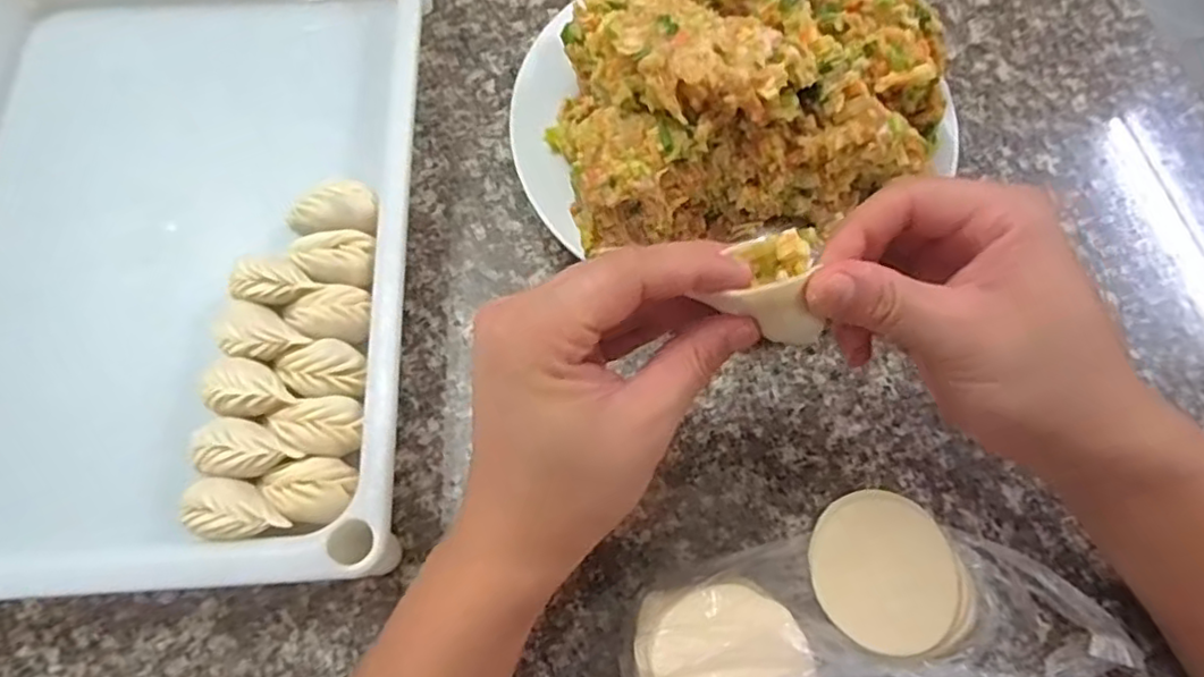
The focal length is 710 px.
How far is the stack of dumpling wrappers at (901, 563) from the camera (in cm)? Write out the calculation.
Edges: (890, 491), (890, 656)
True span ≈ 7.7 cm
Apparent span = 656 - 491 = 165 px
Depth = focal length × true span / apparent span = 710 × 7.7 / 165 = 33.1 cm
